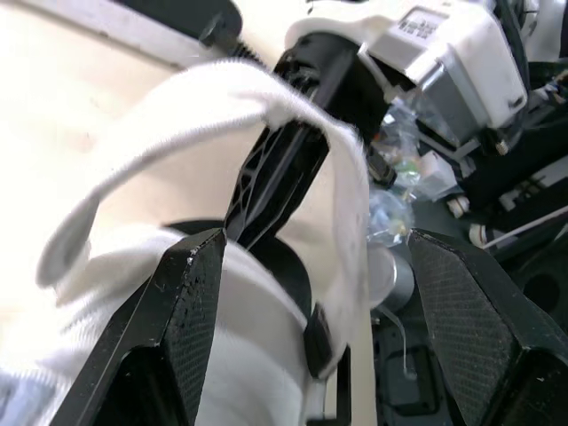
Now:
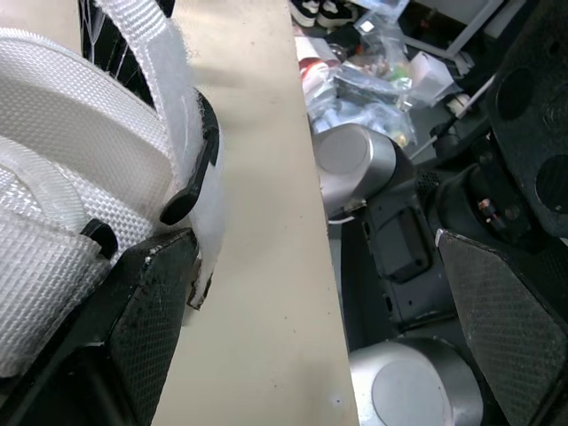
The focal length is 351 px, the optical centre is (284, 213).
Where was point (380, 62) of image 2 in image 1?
[394, 152]
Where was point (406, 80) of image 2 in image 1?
[414, 174]
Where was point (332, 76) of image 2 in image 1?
hidden
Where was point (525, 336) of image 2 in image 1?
on the gripper
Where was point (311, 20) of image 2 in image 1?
hidden
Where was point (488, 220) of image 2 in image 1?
hidden
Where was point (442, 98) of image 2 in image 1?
[444, 196]
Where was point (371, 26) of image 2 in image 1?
[392, 119]
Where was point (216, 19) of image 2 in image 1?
hidden
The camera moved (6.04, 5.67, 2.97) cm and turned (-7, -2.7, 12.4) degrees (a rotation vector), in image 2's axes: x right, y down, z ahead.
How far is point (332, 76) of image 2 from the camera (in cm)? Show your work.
In image 1: hidden, so can't triangulate
Depth by eye ≈ 107.5 cm
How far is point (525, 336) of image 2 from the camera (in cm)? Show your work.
In image 1: it moves with the camera, so can't triangulate
Depth by eye ≈ 6.8 cm
